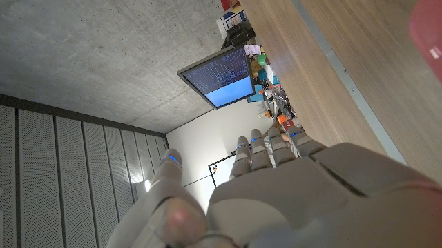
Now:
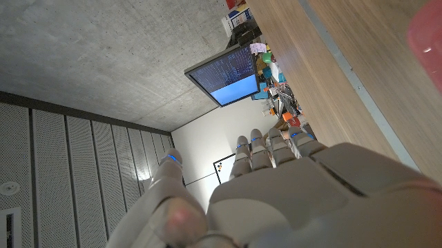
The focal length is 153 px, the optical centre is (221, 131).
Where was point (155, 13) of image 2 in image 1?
[148, 13]
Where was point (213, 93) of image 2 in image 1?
[207, 94]
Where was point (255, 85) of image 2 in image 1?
[250, 87]
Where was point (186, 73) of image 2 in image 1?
[180, 74]
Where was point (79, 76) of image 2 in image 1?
[69, 75]
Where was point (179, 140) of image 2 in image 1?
[174, 142]
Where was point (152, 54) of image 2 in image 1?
[146, 54]
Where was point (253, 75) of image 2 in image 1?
[248, 77]
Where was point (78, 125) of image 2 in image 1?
[68, 126]
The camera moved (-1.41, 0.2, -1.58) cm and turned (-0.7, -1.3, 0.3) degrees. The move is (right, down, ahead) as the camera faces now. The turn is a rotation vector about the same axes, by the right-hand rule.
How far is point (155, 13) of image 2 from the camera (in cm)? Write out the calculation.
In image 1: (148, 13)
Lens distortion: small, but non-square pixels can throw off triangulation
Depth by eye ≈ 93.8 cm
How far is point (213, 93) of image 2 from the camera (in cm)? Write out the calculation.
In image 1: (207, 94)
Lens distortion: small
Corrected for the turn = (207, 94) rotated by (0.7, 1.3, -0.3) degrees = (210, 92)
Disparity in x = 210 − 213 = -3 px, too small to triangulate
Depth by eye ≈ 111.3 cm
